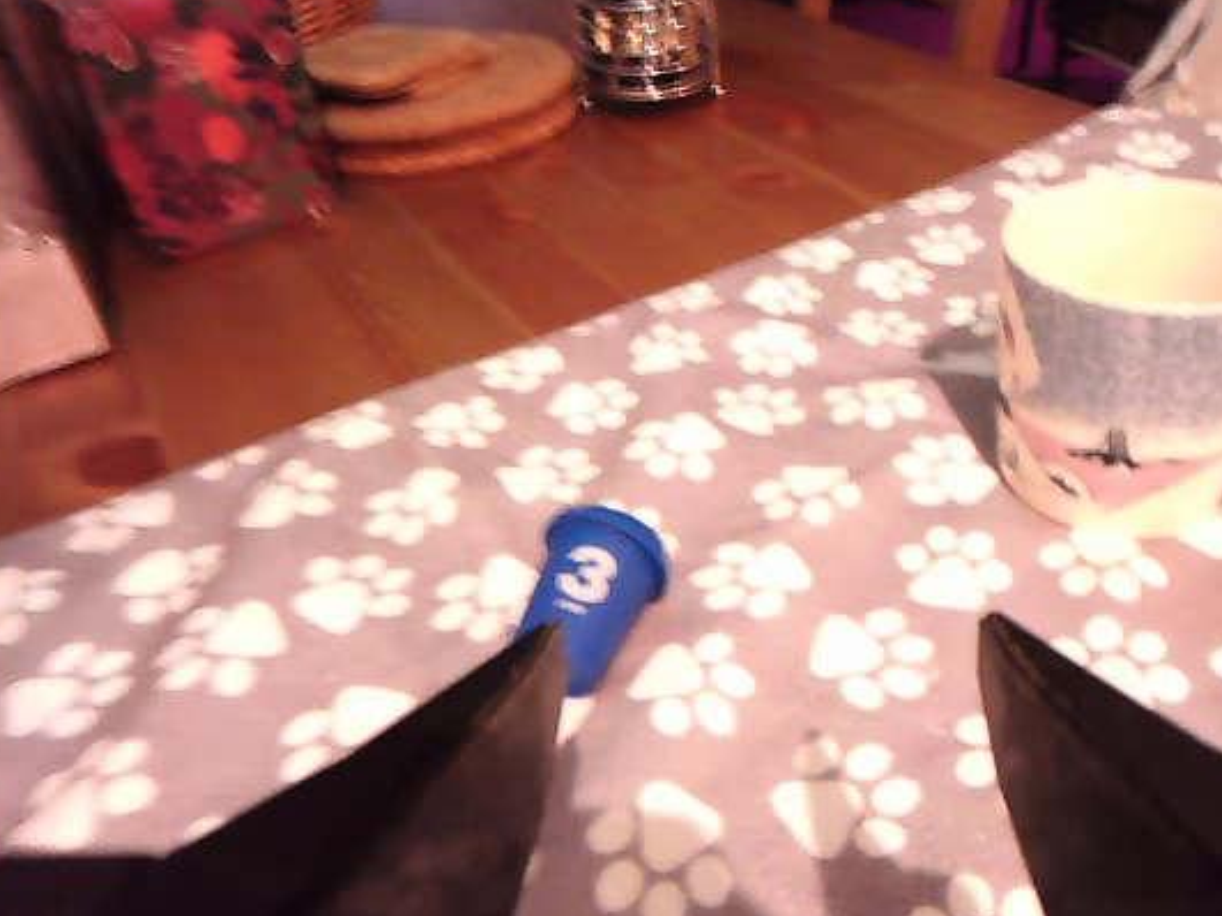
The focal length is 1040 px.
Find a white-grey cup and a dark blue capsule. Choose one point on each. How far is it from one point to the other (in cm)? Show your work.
White-grey cup: pixel (1156, 355), depth ~ 26.1 cm
Dark blue capsule: pixel (592, 585), depth ~ 26.2 cm
Difference in the image plane ~ 15.3 cm
Depth difference = 26.2 - 26.1 = 0.1 cm
Straight-line distance = sqrt(difference in the image plane**2 + depth difference**2) = sqrt(15.3**2 + 0.1**2) = 15.3 cm
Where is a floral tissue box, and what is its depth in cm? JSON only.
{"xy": [185, 90], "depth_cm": 47.1}
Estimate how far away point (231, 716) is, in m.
0.267
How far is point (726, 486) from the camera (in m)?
0.331
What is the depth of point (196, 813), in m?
0.245
